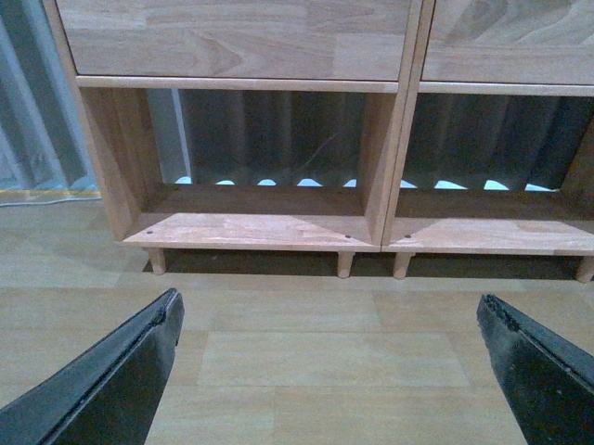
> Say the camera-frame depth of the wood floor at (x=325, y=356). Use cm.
~73.5 centimeters
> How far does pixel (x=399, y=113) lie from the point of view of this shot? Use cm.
~64.3 centimeters
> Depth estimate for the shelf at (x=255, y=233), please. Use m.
~0.818 meters
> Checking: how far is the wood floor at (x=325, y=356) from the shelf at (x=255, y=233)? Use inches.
~11.7 inches
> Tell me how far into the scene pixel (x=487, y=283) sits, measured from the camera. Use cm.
~92.7 centimeters
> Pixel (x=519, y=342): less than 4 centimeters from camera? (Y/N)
N
